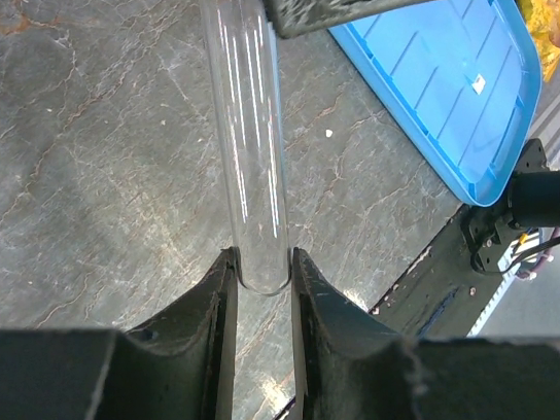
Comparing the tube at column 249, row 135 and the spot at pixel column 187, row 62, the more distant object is the spot at pixel column 187, row 62.
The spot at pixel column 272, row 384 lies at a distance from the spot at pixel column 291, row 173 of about 155mm.
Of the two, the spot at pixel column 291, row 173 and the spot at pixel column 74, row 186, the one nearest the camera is the spot at pixel column 74, row 186.
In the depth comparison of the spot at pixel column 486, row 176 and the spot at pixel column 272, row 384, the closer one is the spot at pixel column 272, row 384.
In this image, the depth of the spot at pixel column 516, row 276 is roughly 493mm.
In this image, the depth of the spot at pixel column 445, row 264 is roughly 411mm.
